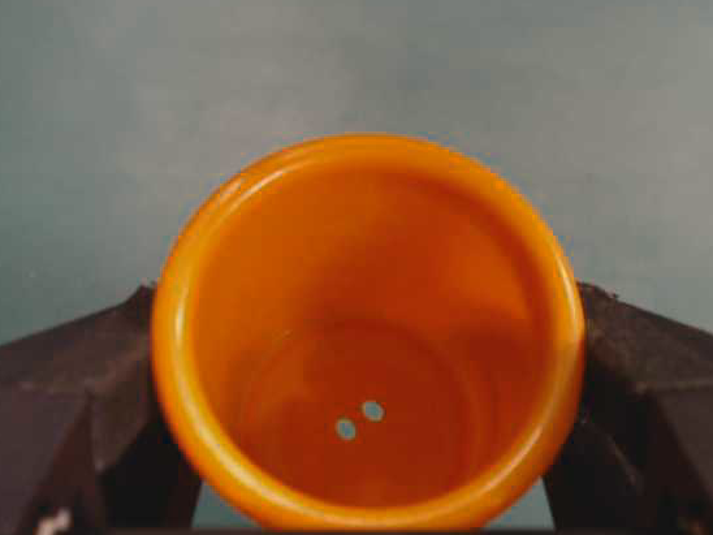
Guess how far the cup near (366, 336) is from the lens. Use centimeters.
The camera is 15.5 centimeters from the cup near (366, 336).
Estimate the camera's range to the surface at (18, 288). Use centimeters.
Maybe 27.4 centimeters.
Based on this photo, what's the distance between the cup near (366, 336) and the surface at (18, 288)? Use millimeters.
Around 165 millimeters.
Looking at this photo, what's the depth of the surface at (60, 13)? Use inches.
About 12.7 inches.
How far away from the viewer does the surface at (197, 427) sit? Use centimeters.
The surface at (197, 427) sits about 9.8 centimeters away.
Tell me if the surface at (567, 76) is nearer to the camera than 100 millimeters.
No
